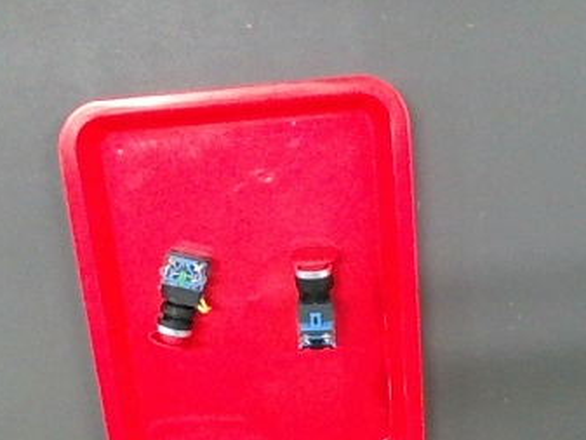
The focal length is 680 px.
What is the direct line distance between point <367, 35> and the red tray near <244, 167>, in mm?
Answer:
139 mm
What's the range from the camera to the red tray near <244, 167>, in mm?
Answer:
548 mm
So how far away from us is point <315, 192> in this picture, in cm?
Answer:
54.9 cm
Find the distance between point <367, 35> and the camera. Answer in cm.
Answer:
53.1 cm
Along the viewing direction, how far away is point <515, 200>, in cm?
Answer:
54.6 cm
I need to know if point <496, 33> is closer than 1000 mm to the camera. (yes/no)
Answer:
Yes
